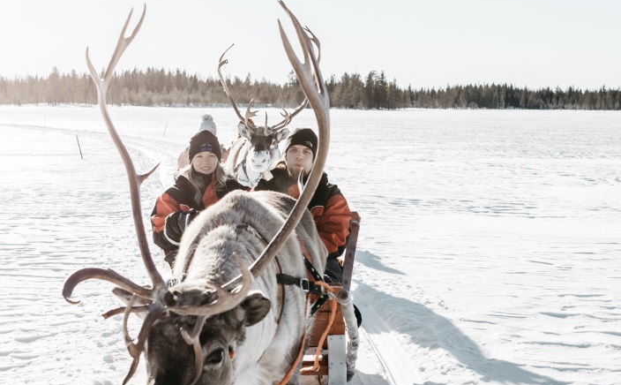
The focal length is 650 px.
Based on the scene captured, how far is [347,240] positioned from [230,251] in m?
2.55

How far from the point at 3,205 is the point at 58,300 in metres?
8.88

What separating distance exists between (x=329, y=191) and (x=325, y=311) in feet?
4.38

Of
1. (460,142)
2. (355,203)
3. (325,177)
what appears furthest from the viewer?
(460,142)

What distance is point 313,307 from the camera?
457 cm

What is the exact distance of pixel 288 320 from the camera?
11.7 ft

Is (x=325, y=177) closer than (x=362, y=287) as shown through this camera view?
Yes

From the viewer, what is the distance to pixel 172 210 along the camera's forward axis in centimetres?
610

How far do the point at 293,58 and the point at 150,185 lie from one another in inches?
599

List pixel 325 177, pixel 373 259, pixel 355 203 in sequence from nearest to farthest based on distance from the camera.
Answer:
pixel 325 177 → pixel 373 259 → pixel 355 203

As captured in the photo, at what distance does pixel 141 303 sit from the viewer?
9.74ft

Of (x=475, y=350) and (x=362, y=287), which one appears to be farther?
(x=362, y=287)

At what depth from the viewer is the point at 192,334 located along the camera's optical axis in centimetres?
257

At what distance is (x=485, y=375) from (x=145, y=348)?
402cm

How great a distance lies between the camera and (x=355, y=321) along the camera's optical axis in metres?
5.36

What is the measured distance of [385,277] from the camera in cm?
920

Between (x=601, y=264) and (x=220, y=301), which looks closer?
(x=220, y=301)

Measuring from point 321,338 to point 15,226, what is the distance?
10220 millimetres

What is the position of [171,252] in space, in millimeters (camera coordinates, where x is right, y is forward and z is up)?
(-1174, 5440, -503)

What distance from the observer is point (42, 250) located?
1070 cm

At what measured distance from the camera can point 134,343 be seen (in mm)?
2582

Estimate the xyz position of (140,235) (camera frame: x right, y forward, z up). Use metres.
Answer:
(-0.82, 3.11, -0.21)

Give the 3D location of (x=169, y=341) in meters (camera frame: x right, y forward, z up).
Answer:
(-0.57, 2.57, -0.60)
